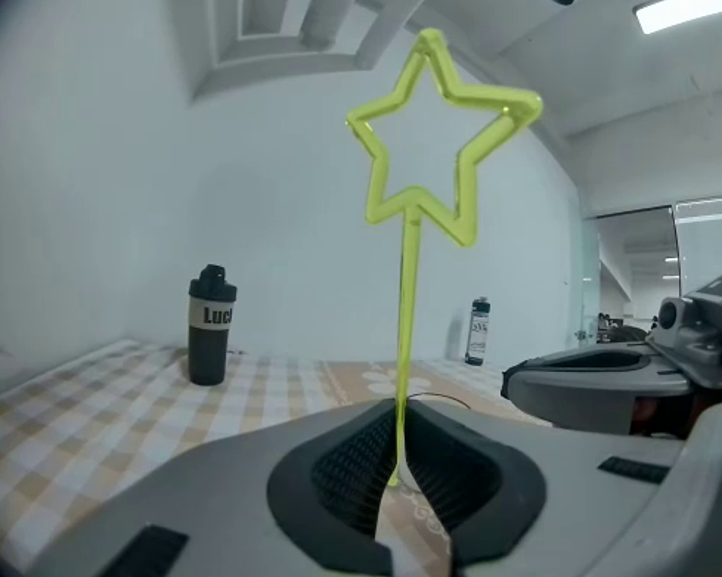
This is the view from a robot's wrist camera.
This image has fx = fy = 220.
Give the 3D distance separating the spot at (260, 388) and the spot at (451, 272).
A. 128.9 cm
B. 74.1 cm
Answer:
B
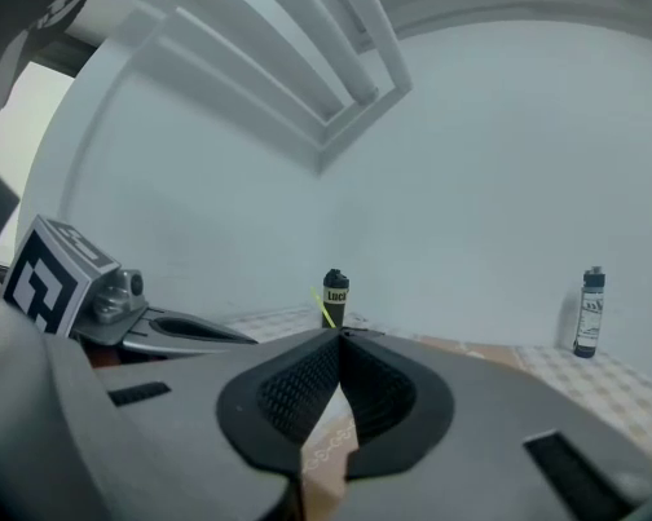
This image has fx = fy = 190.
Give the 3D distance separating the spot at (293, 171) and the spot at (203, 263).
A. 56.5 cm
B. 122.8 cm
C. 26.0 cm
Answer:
A
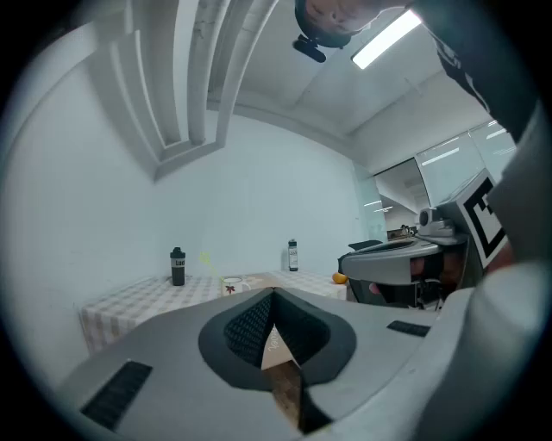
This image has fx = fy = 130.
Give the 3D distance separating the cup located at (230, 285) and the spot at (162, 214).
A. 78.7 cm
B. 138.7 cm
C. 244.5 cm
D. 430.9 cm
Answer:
A
